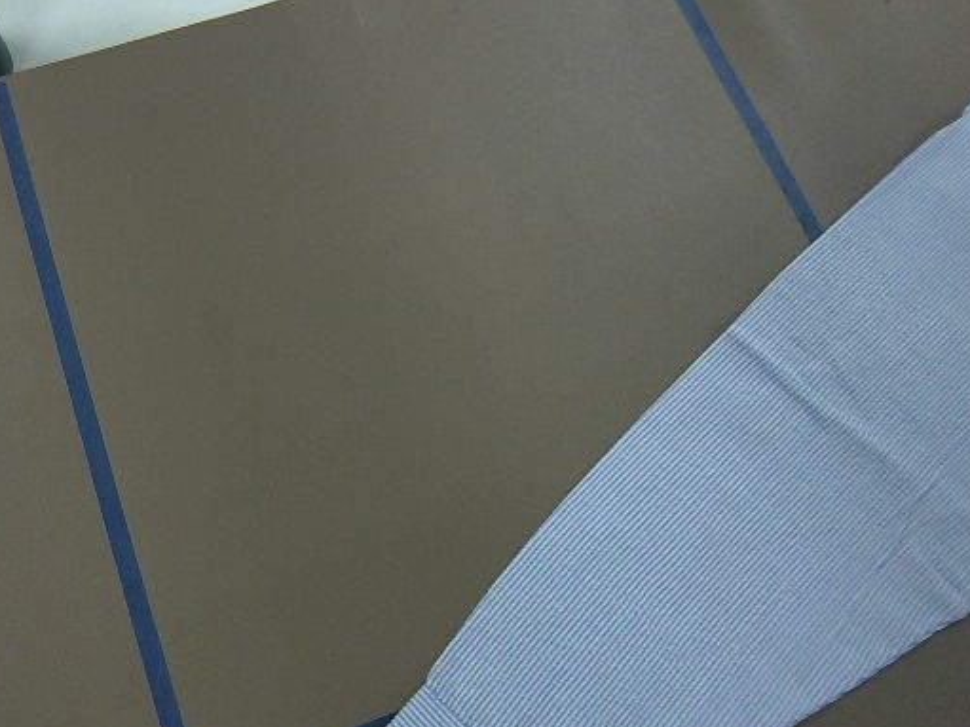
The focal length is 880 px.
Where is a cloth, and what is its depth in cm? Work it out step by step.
Position in the image: (773, 538)
Edge pixels: (648, 414), (894, 659)
Size in the image = √((894 − 648)² + (659 − 414)²) = 347 px
Real size ≈ 16.1 cm
Distance from the camera = focal length × real size ÷ size in the image = 880 × 16.1 ÷ 347 = 40.8 cm
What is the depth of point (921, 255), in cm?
48.3
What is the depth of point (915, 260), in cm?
48.2
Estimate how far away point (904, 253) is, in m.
0.48
